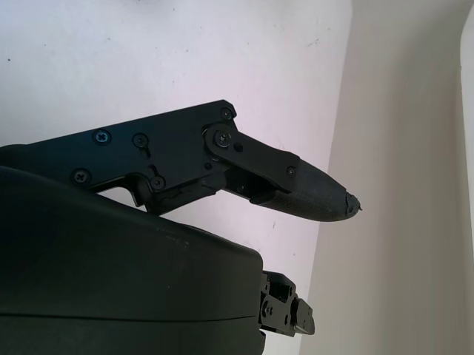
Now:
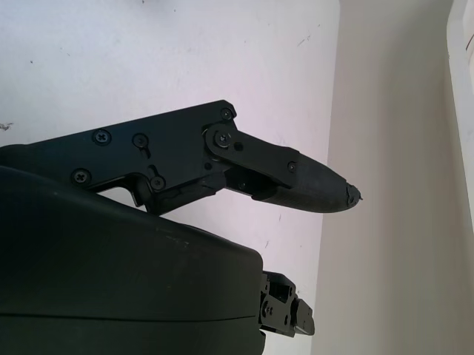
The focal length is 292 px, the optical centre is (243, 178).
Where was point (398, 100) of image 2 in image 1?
[405, 108]
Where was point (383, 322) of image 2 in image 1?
[375, 334]
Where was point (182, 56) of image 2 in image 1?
[178, 57]
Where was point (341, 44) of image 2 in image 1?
[351, 46]
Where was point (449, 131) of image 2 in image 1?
[456, 143]
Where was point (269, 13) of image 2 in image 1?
[276, 13]
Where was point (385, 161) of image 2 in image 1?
[388, 170]
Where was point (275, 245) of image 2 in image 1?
[269, 251]
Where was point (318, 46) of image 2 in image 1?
[327, 48]
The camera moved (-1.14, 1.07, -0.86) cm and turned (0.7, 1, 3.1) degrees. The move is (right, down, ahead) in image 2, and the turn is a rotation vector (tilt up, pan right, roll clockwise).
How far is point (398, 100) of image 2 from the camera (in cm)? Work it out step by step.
Same point in image 1: (405, 108)
Lens distortion: small
Corrected for the turn = (405, 108) rotated by (-0.7, -1, -3.1) degrees = (394, 104)
Disparity in x = 394 − 398 = -4 px, too small to triangulate
Depth ≈ 58.7 cm
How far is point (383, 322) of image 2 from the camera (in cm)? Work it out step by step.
Same point in image 1: (375, 334)
Lens distortion: small
Corrected for the turn = (375, 334) rotated by (-0.7, -1, -3.1) degrees = (378, 330)
Disparity in y = 330 − 322 = 8 px, too small to triangulate
Depth ≈ 47.5 cm
